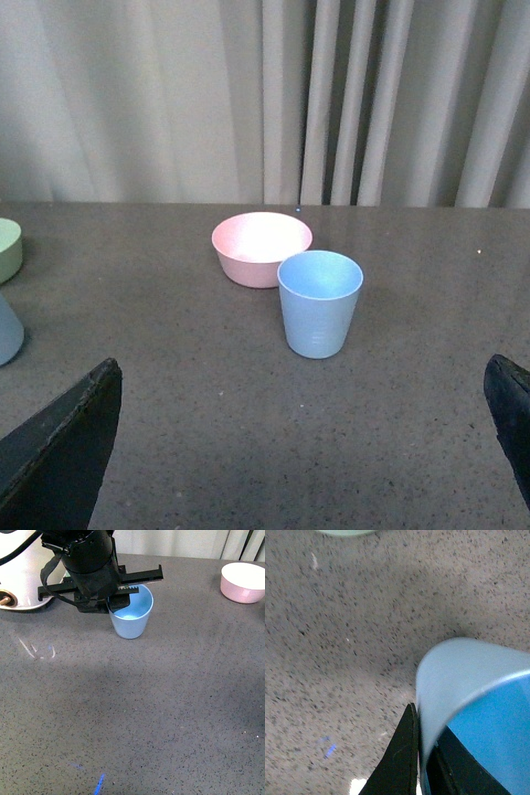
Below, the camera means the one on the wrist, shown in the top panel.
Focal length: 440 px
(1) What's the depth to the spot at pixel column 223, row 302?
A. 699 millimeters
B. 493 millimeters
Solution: B
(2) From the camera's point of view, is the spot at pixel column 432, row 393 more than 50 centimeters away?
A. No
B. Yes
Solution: A
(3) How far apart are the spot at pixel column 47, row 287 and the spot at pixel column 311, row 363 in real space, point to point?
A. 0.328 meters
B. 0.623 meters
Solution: A
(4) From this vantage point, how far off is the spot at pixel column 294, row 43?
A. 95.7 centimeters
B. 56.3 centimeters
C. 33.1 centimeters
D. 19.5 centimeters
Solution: B
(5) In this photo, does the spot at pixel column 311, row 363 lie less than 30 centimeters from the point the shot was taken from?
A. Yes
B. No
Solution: B
